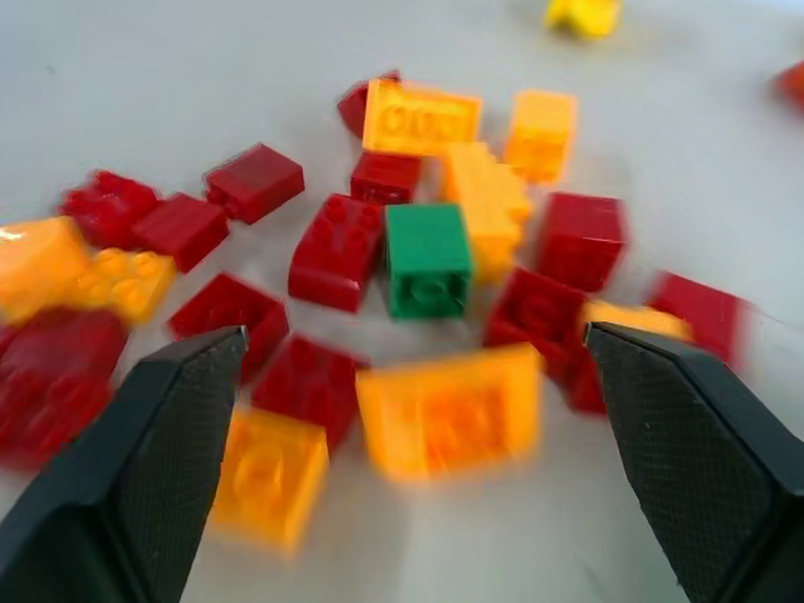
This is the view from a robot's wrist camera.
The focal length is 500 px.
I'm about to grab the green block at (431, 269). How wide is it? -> 2.8 centimetres.
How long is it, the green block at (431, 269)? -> 4.2 centimetres.
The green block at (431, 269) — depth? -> 16.8 centimetres.
